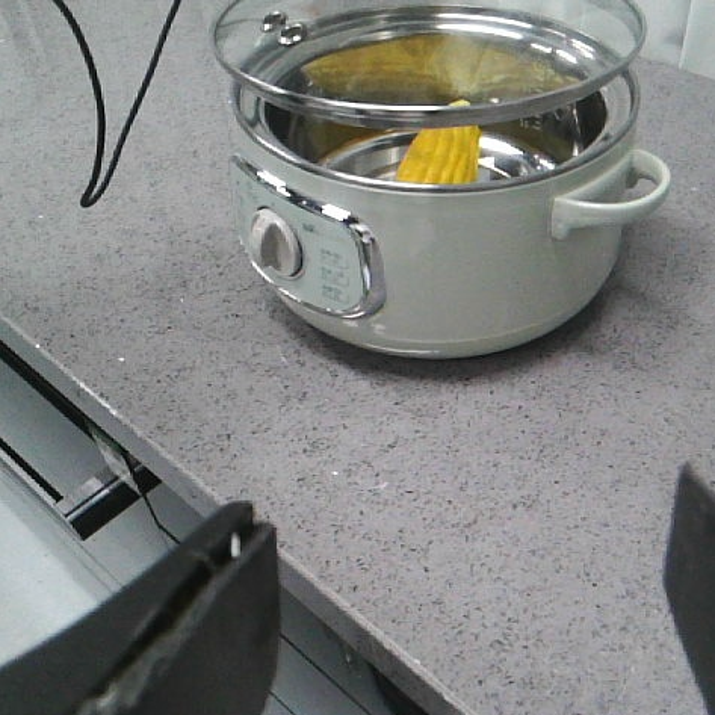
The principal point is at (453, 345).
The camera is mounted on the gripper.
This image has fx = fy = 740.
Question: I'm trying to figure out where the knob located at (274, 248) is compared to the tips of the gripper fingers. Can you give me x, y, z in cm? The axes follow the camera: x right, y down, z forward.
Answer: [-10.0, -8.4, 28.8]

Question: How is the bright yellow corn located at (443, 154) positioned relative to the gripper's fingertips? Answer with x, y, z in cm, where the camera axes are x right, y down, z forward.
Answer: [-0.9, -15.1, 35.0]

